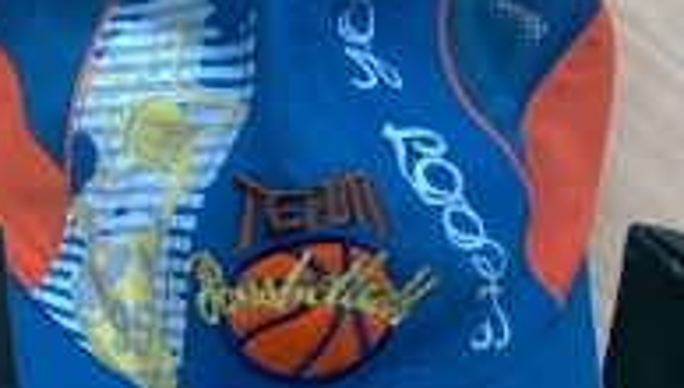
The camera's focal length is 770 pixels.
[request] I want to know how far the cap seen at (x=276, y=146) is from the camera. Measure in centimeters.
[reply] 12.9 cm
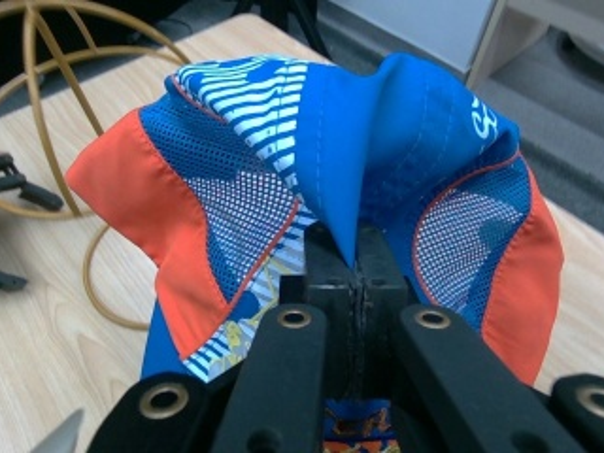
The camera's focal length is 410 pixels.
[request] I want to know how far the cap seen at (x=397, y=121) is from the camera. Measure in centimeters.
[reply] 10.8 cm
